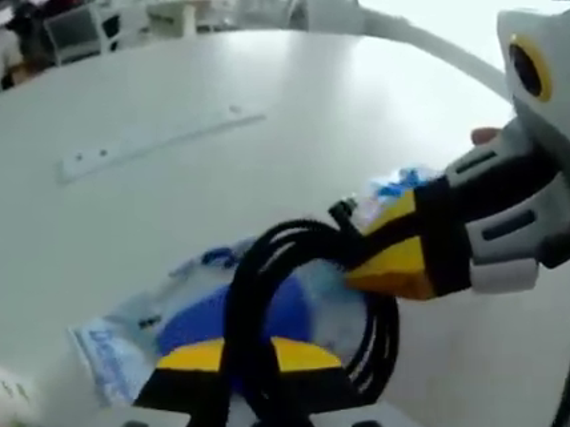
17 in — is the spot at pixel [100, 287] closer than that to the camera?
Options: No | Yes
Yes
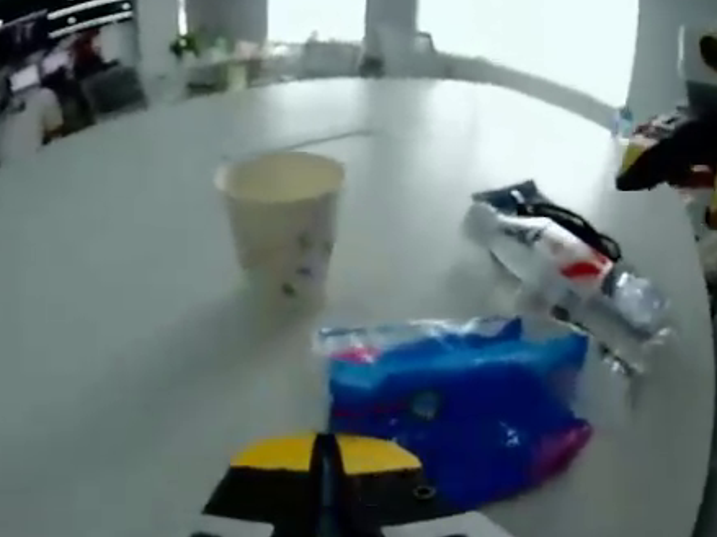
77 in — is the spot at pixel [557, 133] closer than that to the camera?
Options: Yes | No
Yes
